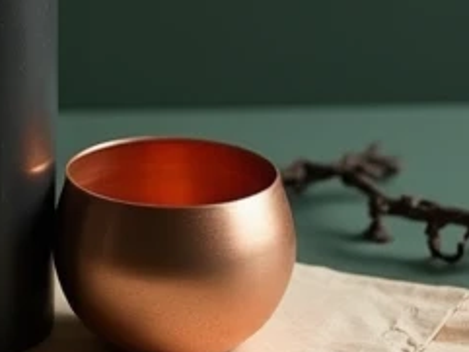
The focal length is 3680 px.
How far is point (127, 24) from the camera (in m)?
1.538
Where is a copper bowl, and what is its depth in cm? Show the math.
Location: (174, 246)
Opposite edges: (57, 222), (290, 265)
Span in the image = √((290 − 57)² + (265 − 222)²) = 237 px
True span ≈ 7.8 cm
Depth = focal length × true span / span in the image = 3680 × 7.8 / 237 = 121.1 cm
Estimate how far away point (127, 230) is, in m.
1.203
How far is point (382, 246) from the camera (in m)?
1.364
